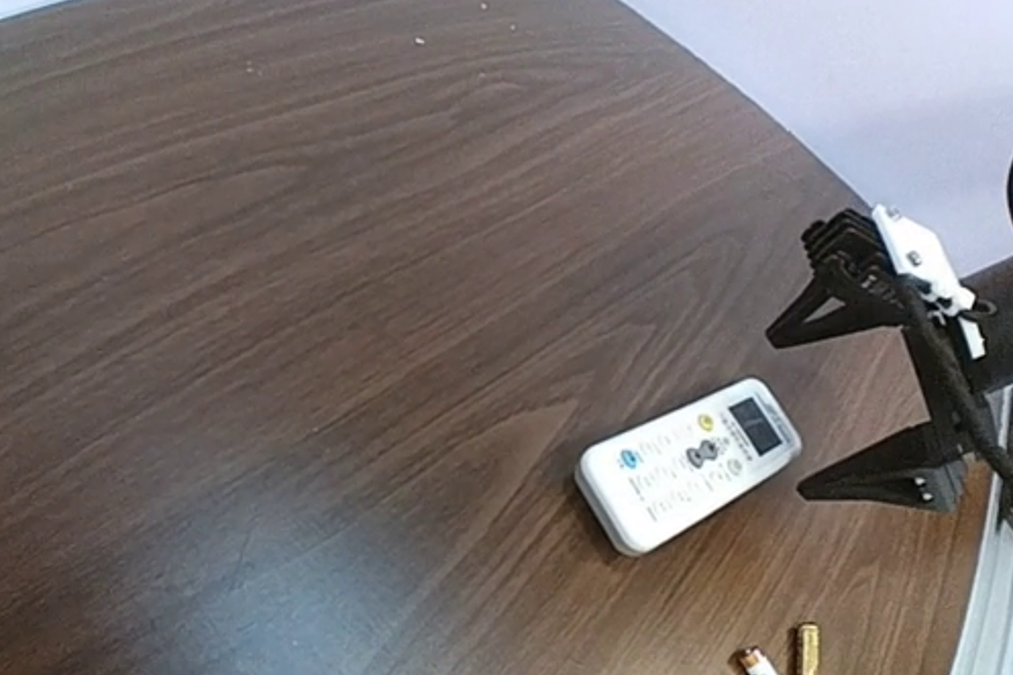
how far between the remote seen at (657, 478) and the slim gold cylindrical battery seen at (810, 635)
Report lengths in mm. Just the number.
111

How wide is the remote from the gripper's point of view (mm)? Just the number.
48

